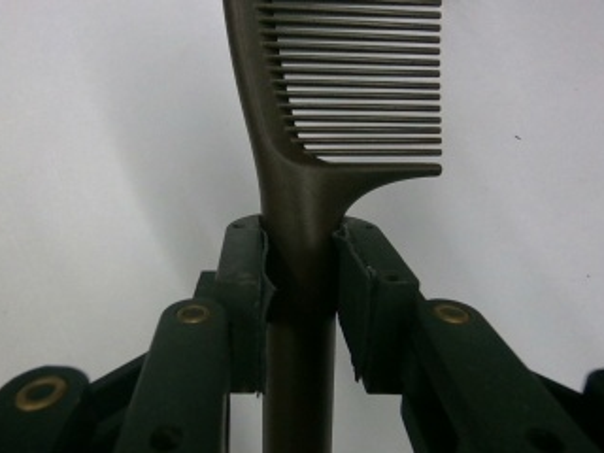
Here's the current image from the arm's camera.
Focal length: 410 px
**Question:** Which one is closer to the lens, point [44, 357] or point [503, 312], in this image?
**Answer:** point [44, 357]

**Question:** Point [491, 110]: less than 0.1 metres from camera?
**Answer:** No

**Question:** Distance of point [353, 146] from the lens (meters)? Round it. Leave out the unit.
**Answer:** 0.09

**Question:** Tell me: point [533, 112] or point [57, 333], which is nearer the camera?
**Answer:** point [57, 333]

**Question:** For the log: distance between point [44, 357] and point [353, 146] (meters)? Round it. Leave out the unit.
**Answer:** 0.15

